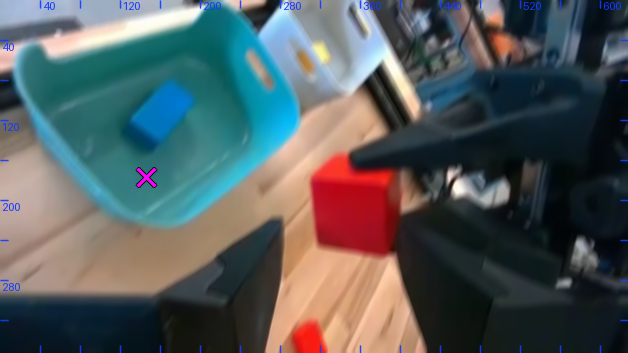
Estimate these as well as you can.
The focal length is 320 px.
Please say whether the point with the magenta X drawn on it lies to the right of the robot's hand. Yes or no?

No.

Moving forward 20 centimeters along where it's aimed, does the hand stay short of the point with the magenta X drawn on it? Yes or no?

No.

